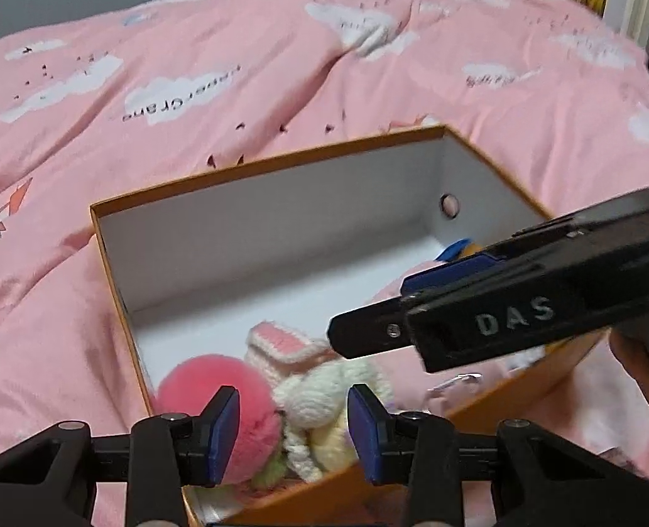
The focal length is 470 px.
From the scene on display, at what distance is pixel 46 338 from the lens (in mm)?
283

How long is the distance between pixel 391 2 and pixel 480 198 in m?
0.71

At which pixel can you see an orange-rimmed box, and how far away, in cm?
[269, 167], 33.1 cm

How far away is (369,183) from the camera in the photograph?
1.285 ft

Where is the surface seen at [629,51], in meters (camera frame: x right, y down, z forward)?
(0.729, -0.508, 0.859)

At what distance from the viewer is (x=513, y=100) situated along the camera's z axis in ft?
1.80

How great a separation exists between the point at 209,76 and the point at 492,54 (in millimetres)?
513

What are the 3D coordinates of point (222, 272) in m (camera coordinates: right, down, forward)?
(-0.083, 0.007, 0.377)

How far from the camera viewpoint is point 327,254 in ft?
1.39

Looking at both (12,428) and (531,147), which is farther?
(531,147)

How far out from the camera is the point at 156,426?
3.74 inches

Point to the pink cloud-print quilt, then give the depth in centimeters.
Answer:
[168, 104], 57.8 centimeters

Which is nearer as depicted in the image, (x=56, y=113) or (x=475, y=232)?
(x=475, y=232)

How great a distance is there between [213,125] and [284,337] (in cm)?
31.6

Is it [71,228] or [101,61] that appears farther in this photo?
[101,61]

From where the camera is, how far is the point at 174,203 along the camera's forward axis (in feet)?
1.02

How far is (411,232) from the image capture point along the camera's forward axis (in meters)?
0.45

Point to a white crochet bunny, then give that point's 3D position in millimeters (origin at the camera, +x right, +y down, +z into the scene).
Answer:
(325,387), at (1, 67, 250)

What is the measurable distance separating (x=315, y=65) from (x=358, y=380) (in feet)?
1.61

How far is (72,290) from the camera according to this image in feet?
1.06

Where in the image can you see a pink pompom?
[206, 380]
